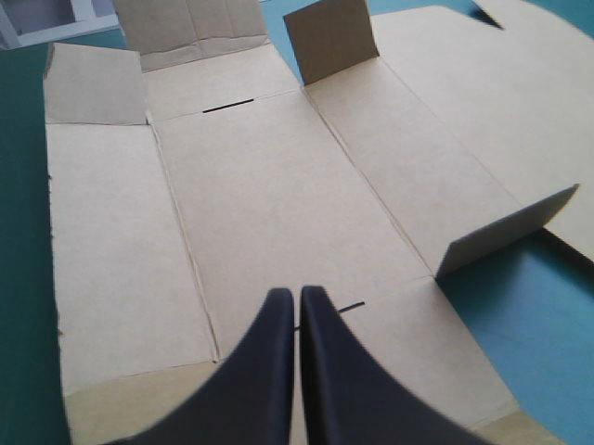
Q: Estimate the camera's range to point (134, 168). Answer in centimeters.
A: 44.8 centimeters.
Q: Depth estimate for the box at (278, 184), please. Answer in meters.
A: 0.437 meters.
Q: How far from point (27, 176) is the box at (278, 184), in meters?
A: 0.248 meters.
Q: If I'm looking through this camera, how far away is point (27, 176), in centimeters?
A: 45.5 centimeters.
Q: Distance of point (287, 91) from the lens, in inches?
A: 20.9 inches.
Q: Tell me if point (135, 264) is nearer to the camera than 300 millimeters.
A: No.
